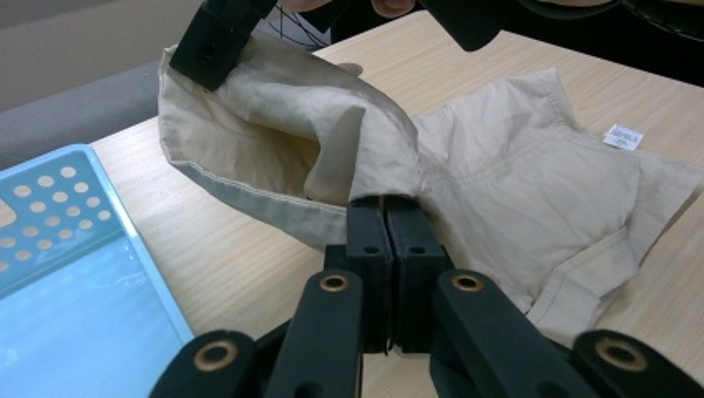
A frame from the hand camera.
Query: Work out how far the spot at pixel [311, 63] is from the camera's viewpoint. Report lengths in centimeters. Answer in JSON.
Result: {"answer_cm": 16.6}
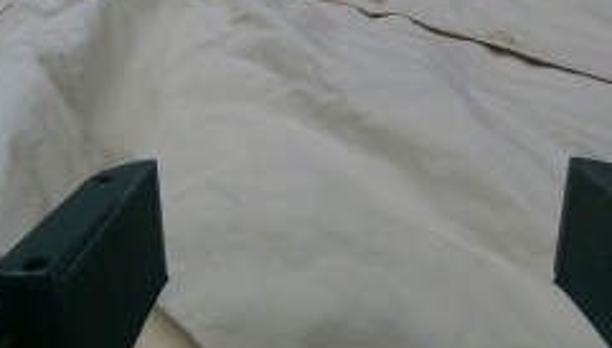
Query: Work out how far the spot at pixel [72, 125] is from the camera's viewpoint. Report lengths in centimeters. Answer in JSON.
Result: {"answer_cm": 19.5}
